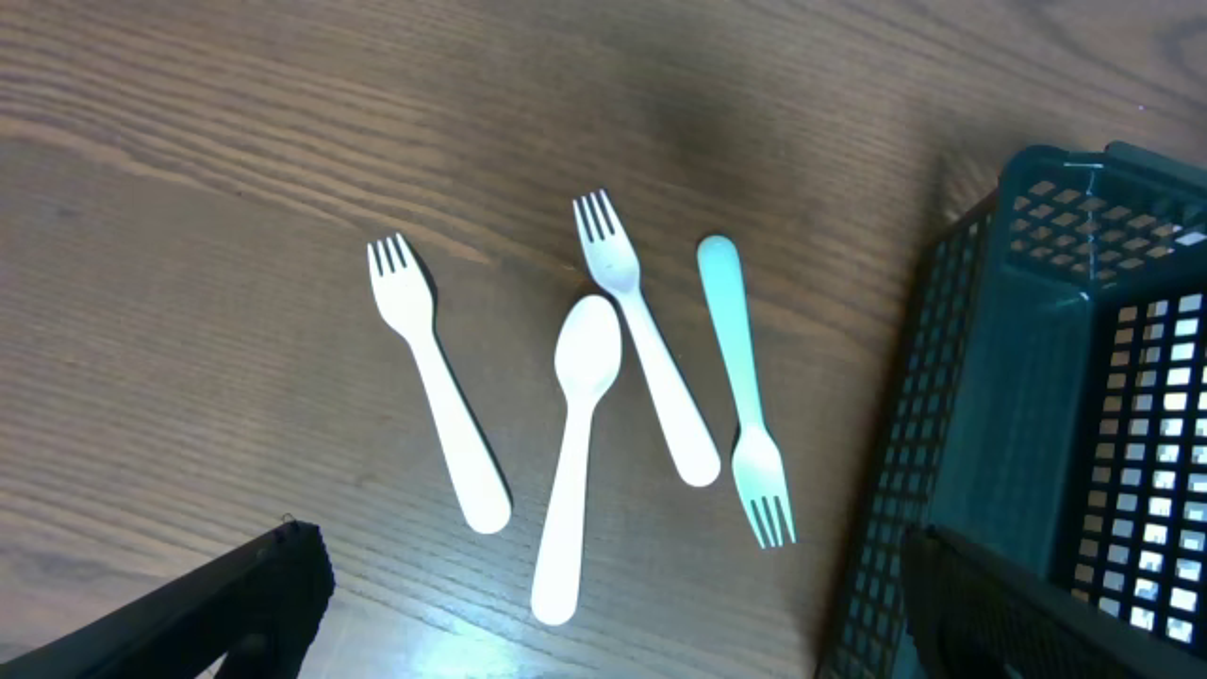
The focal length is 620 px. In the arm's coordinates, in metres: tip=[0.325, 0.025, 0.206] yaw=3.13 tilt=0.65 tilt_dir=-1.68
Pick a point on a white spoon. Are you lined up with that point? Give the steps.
White spoon: at (589, 340)
Going straight down, the gripper lands at: (569, 488)
Gap right in the image ≈ 0.008 m
Gap up in the image ≈ 0.074 m
Image right, in the arm's axes = (cos(yaw), sin(yaw)) = (cos(3.13), sin(3.13)) = (-1.000, 0.012)
Image up, in the arm's axes = (-sin(yaw), cos(yaw)) = (-0.012, -1.000)
Move = gap right × image right + gap up × image up = 0.008 × (-1.000, 0.012) + 0.074 × (-0.012, -1.000) = (-0.009, -0.074) m
Target = tip + move = (0.325, 0.025) + (-0.009, -0.074) = (0.316, -0.049) m
Distance to move = √((-0.009)² + (-0.074)²) = 0.075 m
Lined up (within 0.02 m)? 0.075 ≥ 0.02, so no
